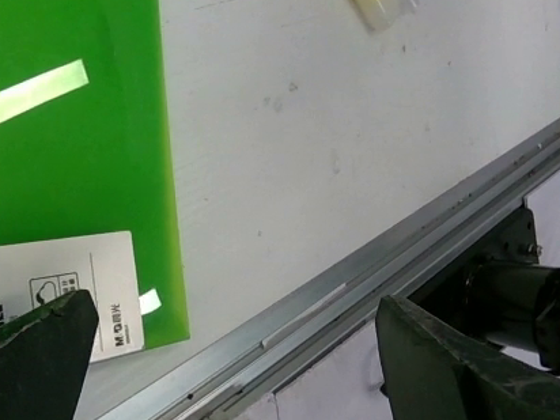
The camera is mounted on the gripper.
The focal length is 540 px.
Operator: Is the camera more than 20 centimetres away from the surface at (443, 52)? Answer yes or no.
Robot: yes
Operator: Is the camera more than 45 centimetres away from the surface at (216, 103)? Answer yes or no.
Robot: no
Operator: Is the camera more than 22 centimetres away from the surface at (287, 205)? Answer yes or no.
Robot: yes
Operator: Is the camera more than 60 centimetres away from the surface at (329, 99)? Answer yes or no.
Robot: no
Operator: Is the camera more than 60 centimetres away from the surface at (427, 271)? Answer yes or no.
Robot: no
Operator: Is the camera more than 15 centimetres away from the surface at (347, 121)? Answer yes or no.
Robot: yes
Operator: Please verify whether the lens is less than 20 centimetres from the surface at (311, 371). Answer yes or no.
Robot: no
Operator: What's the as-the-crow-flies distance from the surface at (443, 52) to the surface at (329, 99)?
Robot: 11.7 centimetres
